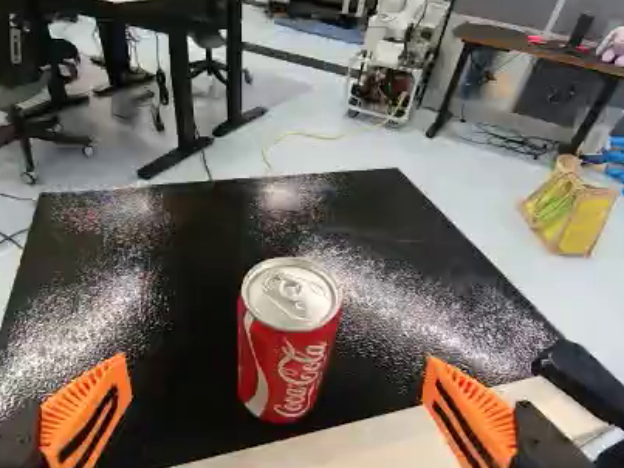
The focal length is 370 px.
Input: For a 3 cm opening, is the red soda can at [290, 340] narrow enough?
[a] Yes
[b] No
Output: [b] No
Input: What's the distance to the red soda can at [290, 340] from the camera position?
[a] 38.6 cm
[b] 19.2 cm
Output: [b] 19.2 cm
